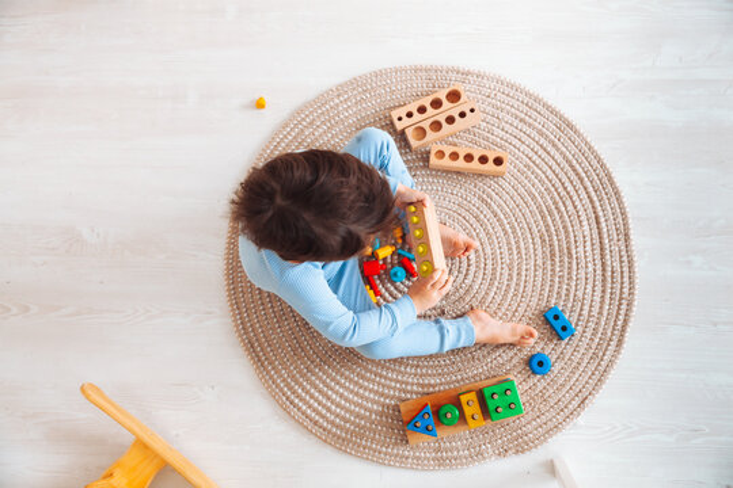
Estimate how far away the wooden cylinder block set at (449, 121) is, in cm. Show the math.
Opposite edges: (442, 89), (497, 176)
True size ≈ 17.2 cm
Size in the image = √((497 − 442)² + (176 − 89)²) = 103 px
Focal length ≈ 510 px
Depth = focal length × true size ÷ size in the image = 510 × 17.2 ÷ 103 = 85.2 cm
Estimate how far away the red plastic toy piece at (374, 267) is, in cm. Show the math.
Opposite edges: (362, 267), (386, 267)
True size ≈ 3.8 cm
Size in the image = 386 − 362 = 24 px
Depth = focal length × true size ÷ size in the image = 510 × 3.8 ÷ 24 = 80.8 cm
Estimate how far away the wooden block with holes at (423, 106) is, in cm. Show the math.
Opposite edges: (391, 123), (463, 89)
True size ≈ 13.2 cm
Size in the image = √((463 − 391)² + (123 − 89)²) = 80 px
Depth = focal length × true size ÷ size in the image = 510 × 13.2 ÷ 80 = 84.2 cm
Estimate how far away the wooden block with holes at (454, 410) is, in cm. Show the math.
Opposite edges: (404, 424), (519, 393)
True size ≈ 19.1 cm
Size in the image = √((519 − 404)² + (424 − 393)²) = 119 px
Depth = focal length × true size ÷ size in the image = 510 × 19.1 ÷ 119 = 81.9 cm
